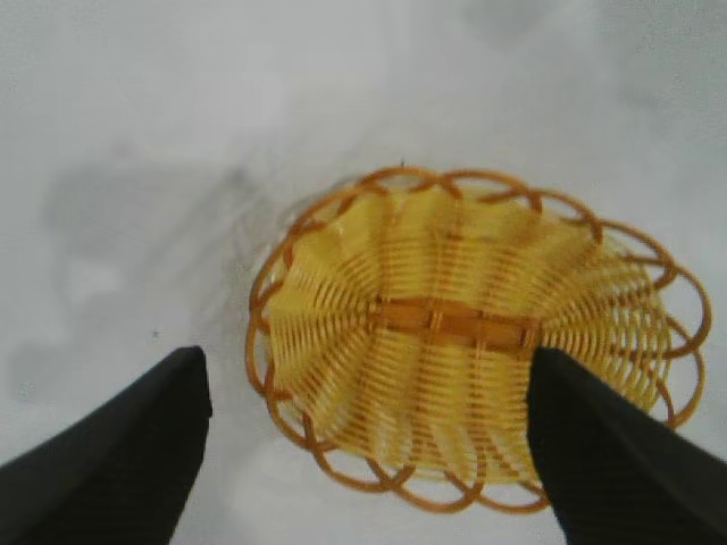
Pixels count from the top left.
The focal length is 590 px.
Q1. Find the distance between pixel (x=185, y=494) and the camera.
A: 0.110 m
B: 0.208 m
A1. A

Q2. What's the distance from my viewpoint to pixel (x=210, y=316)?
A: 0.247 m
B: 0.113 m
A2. A

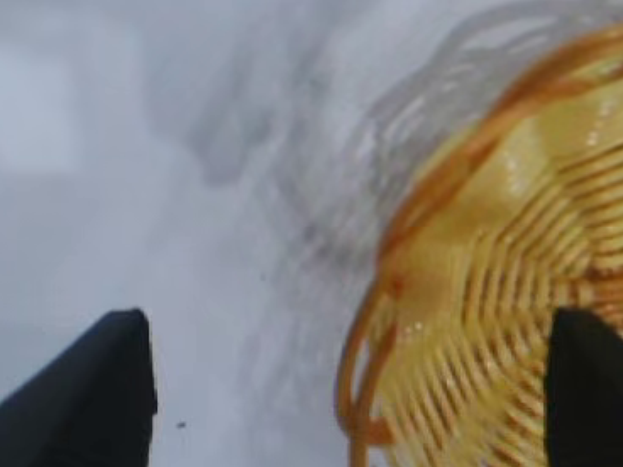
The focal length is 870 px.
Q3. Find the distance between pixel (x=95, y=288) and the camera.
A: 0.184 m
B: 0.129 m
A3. A

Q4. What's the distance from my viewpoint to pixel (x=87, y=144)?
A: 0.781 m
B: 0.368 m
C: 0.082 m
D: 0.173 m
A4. D

